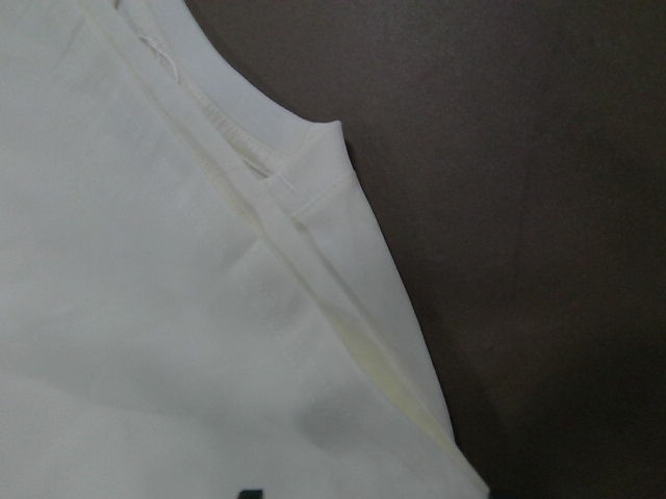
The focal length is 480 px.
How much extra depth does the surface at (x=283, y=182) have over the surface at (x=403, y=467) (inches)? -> 1.3 in.
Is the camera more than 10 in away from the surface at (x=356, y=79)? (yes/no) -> No.
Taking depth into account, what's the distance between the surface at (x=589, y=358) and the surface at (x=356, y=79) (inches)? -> 5.2 in.
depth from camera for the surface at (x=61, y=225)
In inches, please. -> 9.3 in.
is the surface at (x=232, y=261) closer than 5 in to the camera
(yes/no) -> No.
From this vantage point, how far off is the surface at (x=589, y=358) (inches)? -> 5.8 in.
